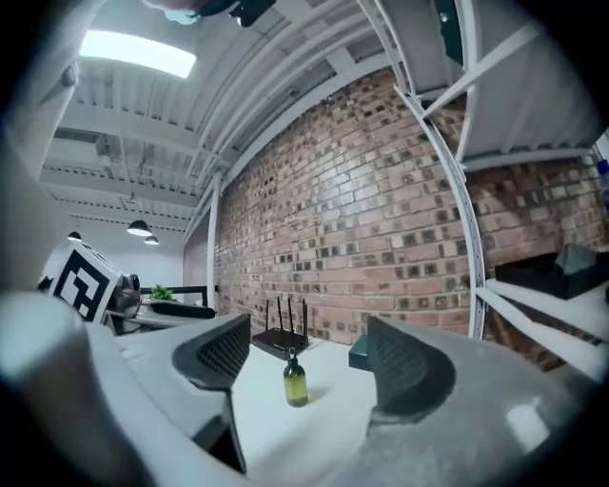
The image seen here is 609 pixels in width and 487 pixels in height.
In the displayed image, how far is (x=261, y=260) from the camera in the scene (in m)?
1.077

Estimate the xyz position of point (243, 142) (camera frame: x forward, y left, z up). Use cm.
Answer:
(178.2, 92.2, 152.2)

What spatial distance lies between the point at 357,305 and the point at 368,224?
358mm

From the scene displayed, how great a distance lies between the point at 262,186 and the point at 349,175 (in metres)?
0.811

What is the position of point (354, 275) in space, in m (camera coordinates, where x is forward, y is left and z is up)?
(0.610, -0.218, -0.138)

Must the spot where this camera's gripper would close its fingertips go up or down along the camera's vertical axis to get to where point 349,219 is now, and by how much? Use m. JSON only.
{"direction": "up", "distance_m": 0.171}

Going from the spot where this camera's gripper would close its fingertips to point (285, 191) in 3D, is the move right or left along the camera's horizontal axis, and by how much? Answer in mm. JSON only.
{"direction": "left", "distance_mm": 127}

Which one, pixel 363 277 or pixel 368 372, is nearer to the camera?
pixel 368 372

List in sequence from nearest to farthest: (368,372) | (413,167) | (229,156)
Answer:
1. (368,372)
2. (413,167)
3. (229,156)

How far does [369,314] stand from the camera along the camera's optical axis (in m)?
0.544

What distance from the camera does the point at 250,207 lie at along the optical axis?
1.279m

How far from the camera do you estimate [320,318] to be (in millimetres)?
695

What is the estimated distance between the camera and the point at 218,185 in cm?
169.4

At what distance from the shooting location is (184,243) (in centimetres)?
467.6

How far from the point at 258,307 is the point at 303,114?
162.1 cm

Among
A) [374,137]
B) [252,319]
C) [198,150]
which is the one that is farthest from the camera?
[198,150]

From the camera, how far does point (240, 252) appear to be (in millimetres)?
1326

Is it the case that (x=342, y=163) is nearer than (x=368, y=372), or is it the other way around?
(x=368, y=372)

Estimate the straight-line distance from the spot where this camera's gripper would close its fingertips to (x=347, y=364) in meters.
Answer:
0.543

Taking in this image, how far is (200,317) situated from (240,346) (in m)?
0.176

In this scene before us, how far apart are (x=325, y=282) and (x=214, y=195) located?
181.8 cm

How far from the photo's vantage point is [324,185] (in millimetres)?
766

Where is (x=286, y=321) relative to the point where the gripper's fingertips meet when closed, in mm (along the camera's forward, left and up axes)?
(737, 108, -440)

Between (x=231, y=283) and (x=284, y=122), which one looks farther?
(x=231, y=283)

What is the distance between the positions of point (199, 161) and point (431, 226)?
289.4 centimetres

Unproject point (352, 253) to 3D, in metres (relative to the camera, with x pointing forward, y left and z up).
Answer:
(0.629, -0.214, -0.042)

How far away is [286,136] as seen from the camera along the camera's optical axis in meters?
1.049
